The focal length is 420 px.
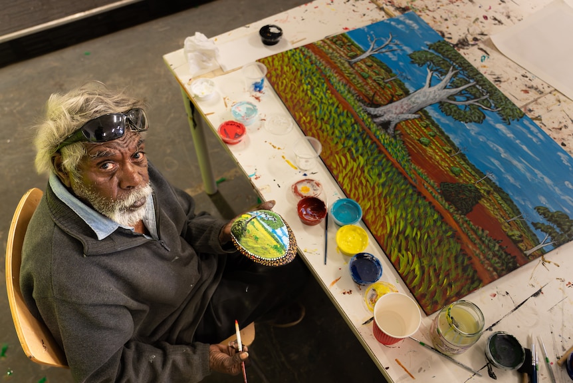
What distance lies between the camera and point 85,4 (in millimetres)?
3195

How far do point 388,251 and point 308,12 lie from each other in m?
1.25

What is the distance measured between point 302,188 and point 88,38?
8.72ft

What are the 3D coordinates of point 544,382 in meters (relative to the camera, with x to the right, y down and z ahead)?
(0.71, 0.53, 1.15)

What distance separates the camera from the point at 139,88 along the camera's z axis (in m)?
3.00

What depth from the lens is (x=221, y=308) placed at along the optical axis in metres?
1.55

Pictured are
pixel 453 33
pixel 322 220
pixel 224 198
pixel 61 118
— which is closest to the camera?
pixel 61 118

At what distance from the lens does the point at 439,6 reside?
2.04 m

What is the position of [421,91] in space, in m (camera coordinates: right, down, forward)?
(0.56, -0.41, 1.73)

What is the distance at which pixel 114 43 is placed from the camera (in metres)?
3.24

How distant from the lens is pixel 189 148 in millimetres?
2756

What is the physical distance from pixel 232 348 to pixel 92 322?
1.51ft

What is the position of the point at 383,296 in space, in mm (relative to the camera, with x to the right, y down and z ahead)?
(279, 303, 1202)

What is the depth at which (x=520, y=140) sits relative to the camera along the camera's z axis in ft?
5.22

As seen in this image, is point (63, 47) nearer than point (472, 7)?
No

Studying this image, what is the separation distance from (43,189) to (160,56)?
1.29 m

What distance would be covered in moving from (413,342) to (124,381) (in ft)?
2.79

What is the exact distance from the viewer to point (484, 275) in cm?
131

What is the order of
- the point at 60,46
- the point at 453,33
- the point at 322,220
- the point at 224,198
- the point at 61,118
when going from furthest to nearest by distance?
1. the point at 60,46
2. the point at 224,198
3. the point at 453,33
4. the point at 322,220
5. the point at 61,118

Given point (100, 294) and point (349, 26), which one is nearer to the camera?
point (100, 294)

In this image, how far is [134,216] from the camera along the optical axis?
1.26 metres

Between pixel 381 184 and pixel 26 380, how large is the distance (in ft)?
6.14
